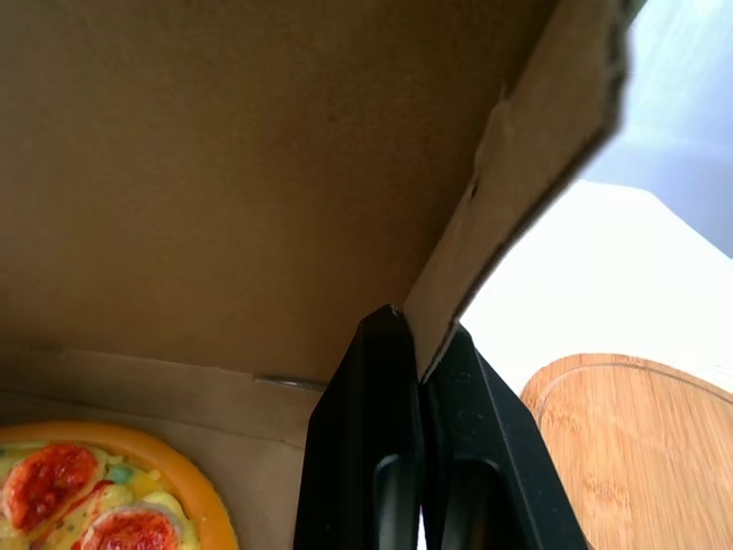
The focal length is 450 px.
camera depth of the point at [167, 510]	16.7 centimeters
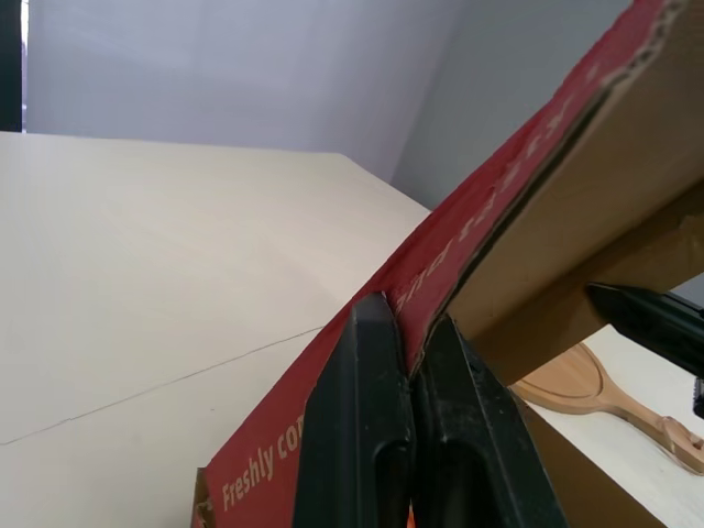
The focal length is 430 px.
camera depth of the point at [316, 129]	83.9 centimeters
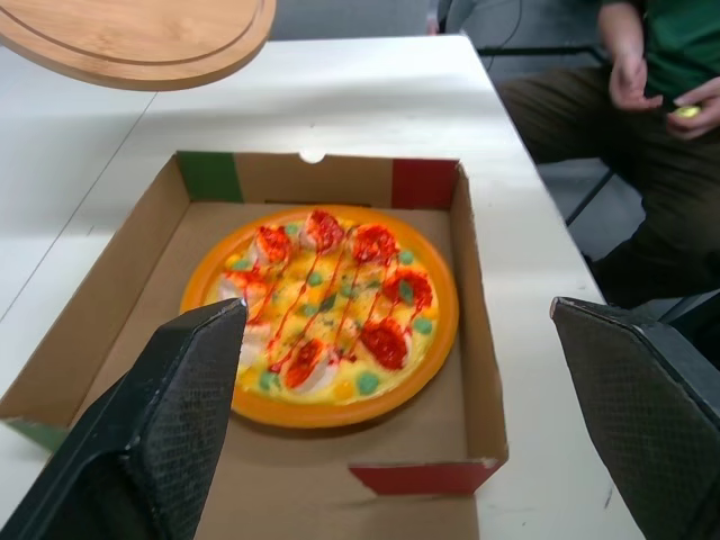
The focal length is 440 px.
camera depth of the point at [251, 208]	35.6 centimeters
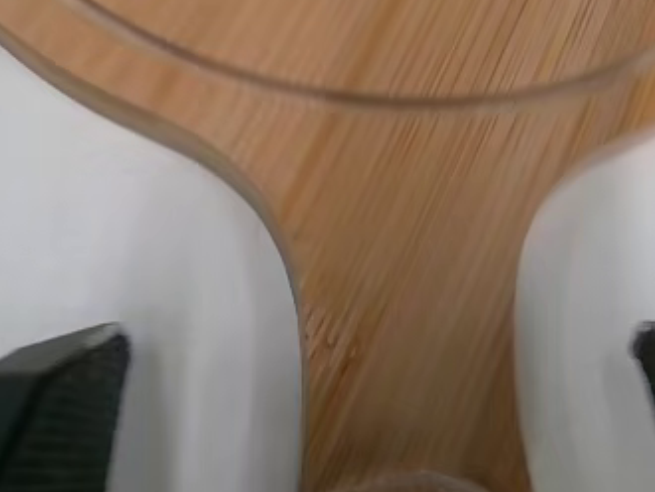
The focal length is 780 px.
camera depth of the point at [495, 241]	11.4 centimeters
